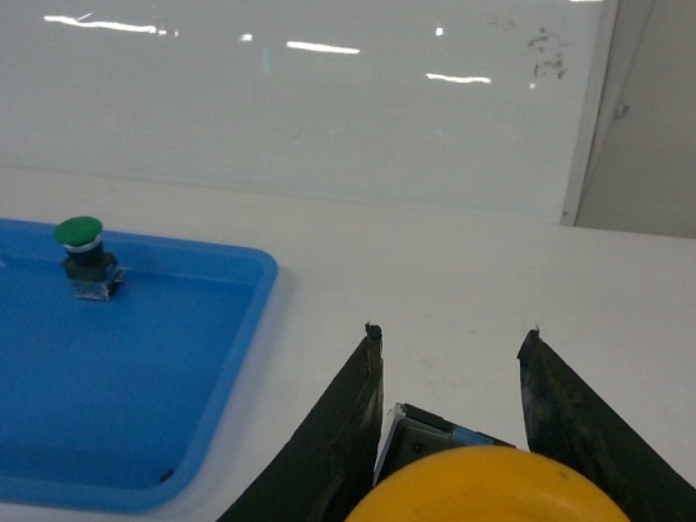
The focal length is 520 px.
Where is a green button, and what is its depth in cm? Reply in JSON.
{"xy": [79, 231], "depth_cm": 44.2}
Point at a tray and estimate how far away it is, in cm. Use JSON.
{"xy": [107, 391], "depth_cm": 40.5}
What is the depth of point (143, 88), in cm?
63.8
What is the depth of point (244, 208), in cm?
63.5
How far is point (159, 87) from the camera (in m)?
0.64
